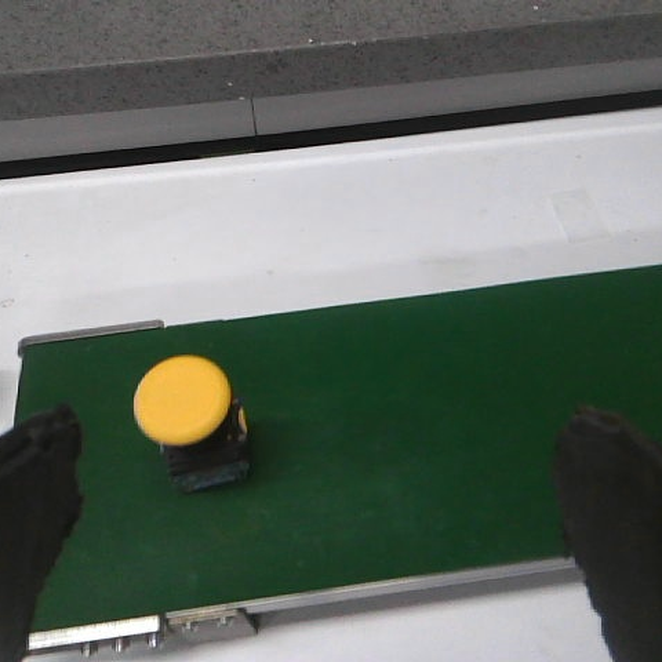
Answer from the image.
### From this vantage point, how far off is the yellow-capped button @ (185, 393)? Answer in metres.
About 0.28 m.

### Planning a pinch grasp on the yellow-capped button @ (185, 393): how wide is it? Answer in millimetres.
40 mm or so.

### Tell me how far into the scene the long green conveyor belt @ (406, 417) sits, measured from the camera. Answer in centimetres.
I'd estimate 34 cm.

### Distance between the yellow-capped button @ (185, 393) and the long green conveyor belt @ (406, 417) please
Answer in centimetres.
It's about 11 cm.

